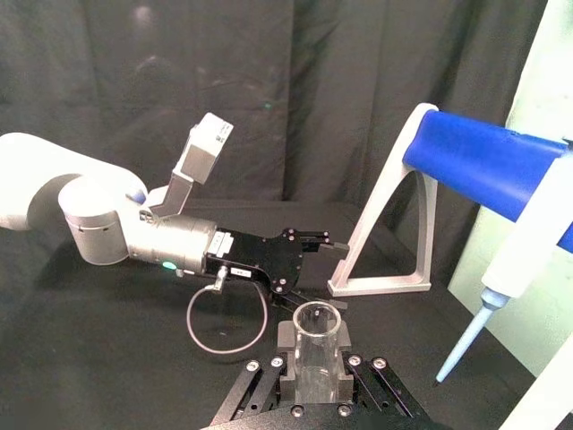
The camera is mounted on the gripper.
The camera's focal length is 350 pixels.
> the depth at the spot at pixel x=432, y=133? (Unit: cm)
Close to 40.9 centimeters.
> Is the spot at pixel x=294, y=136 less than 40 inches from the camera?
Yep
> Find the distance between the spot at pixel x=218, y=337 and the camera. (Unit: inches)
That's 16.5 inches.
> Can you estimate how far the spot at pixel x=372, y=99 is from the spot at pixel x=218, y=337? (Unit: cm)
Approximately 60.4 centimeters.
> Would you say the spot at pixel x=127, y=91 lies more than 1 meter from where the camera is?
Nope
